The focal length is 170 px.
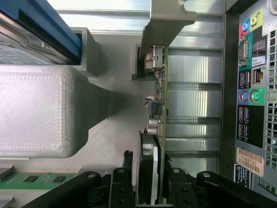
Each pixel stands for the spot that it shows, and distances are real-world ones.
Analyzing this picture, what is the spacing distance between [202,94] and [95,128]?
12.8cm

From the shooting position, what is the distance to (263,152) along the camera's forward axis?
14.5 centimetres

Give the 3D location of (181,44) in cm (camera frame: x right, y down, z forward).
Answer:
(4.9, -7.1, 19.5)

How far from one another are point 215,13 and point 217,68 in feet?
0.207

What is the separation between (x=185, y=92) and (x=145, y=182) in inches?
4.65

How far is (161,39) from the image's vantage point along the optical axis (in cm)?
9.5

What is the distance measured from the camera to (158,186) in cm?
11.4

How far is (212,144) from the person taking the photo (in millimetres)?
199

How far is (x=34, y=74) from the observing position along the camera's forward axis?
0.163ft

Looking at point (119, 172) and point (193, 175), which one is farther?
point (193, 175)

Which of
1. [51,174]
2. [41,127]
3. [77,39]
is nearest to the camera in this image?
[41,127]

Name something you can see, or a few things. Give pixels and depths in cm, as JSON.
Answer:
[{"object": "gpu", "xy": [159, 108], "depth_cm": 11.7}]

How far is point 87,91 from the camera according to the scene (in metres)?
0.067

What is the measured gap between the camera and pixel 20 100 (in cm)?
4.9

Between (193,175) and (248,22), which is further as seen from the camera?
(193,175)

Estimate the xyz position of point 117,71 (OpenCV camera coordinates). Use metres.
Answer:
(-0.023, -0.038, 0.188)

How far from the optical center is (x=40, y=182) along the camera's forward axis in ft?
0.560

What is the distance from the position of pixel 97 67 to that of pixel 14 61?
7.3cm
